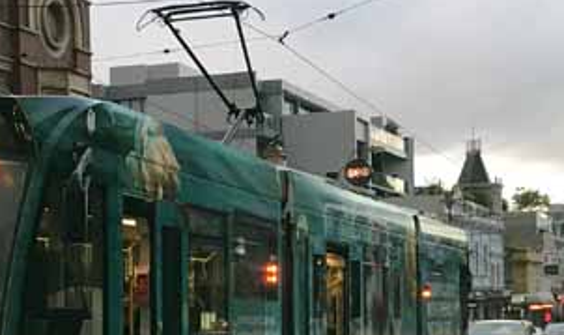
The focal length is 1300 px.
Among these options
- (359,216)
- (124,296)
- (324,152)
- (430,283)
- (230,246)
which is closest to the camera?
(124,296)

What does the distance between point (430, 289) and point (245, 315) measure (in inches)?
372

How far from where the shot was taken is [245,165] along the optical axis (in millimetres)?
14898

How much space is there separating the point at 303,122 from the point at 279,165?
6118 cm

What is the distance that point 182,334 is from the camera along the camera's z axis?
12677 mm

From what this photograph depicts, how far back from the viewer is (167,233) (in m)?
12.5

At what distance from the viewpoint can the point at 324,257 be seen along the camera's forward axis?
1748 centimetres

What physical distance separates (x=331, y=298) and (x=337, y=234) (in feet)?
2.95

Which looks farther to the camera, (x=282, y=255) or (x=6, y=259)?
(x=282, y=255)

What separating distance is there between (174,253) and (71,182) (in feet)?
8.87

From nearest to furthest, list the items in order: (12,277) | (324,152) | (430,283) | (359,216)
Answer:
(12,277), (359,216), (430,283), (324,152)

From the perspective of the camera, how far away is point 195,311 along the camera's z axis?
13.0 meters

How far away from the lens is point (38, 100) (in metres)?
10.6

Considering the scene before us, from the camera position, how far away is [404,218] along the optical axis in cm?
2212

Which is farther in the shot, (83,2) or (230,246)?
(83,2)

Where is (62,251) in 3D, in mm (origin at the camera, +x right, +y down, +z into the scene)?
(-1742, 667, 10214)

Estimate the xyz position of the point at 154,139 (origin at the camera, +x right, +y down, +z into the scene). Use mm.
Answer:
(-1222, -267, 12336)

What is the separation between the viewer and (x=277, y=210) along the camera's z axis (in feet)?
51.8

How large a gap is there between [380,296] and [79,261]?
1040 cm

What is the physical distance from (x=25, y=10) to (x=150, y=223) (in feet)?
116

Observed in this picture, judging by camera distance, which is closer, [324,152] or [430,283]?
[430,283]

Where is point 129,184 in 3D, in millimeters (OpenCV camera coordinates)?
(-1375, 152, 11657)

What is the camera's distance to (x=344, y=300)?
60.3 feet
